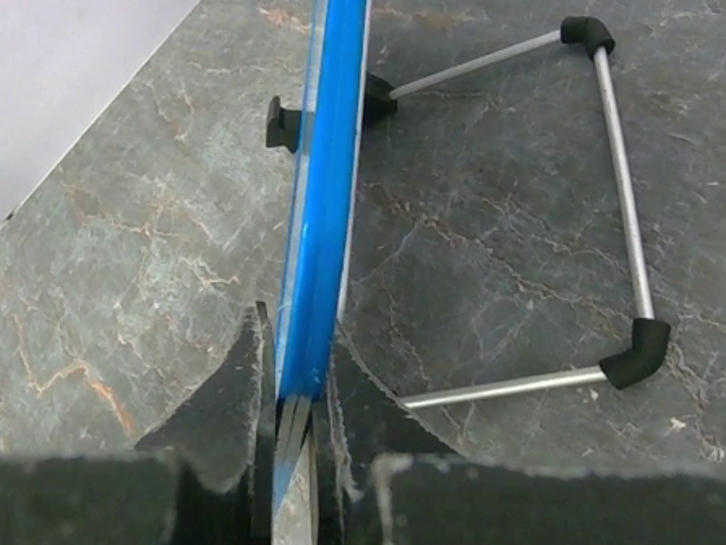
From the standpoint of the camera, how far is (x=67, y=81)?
603 millimetres

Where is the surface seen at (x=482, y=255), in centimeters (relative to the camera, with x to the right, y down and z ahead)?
(4.7, -0.7, 28.3)

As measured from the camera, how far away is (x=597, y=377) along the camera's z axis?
238 mm

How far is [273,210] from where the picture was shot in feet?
1.216

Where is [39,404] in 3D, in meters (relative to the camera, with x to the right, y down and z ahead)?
(-0.201, 0.082, 0.423)

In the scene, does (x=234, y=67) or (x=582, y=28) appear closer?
(x=582, y=28)

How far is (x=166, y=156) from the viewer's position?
45.7 cm

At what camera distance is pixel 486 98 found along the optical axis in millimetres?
316

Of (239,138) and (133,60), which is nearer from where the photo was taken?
(239,138)

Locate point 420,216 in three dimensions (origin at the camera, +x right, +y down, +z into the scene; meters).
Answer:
(0.024, -0.025, 0.310)

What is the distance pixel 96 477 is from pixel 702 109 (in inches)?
10.56

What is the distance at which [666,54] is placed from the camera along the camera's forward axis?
10.75 inches

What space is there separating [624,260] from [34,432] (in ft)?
1.143

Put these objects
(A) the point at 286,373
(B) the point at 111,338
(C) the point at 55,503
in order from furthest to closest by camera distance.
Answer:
(B) the point at 111,338 > (A) the point at 286,373 > (C) the point at 55,503

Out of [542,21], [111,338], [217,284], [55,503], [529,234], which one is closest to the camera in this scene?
[55,503]

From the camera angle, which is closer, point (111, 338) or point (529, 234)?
point (529, 234)

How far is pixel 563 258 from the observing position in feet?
0.864

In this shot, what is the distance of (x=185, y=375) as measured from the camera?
35.6cm

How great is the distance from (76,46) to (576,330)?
1.687 ft

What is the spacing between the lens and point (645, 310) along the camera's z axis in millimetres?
237

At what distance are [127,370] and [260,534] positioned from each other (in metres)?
0.363

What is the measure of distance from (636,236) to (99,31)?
50.6cm

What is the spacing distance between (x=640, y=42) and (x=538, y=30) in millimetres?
49
